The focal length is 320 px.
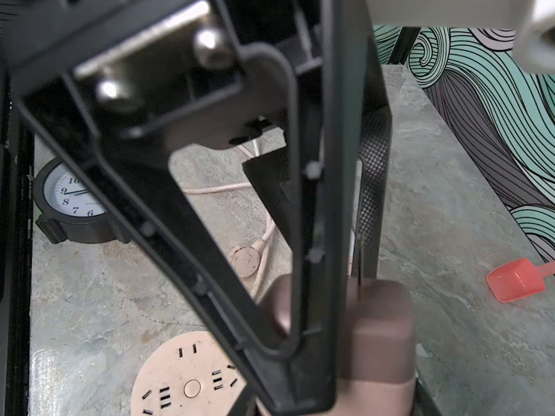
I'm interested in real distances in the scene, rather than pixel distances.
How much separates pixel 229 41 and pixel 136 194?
0.106 ft

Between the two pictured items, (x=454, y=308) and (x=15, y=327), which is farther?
(x=454, y=308)

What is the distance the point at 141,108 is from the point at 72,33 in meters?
0.014

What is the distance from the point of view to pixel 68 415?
32.2cm

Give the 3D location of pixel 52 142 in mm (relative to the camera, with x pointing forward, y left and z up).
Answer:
(66, 40, 11)

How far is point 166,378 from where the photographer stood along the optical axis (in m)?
0.317

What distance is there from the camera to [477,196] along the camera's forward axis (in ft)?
1.784

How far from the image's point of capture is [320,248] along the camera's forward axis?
2.37 inches

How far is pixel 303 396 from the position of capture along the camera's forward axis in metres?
0.066

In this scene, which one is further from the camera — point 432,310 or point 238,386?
point 432,310

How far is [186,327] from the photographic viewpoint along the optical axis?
371mm

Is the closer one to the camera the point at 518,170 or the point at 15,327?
the point at 15,327

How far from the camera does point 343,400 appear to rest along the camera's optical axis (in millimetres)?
72

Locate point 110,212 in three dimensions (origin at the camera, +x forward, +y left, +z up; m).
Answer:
(0.069, 0.032, -0.001)

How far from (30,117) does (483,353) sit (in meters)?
0.497

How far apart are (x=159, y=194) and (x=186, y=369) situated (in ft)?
0.978

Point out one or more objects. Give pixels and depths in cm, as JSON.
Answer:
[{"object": "round pink socket", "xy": [185, 394], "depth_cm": 31.1}]

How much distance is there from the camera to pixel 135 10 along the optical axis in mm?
56
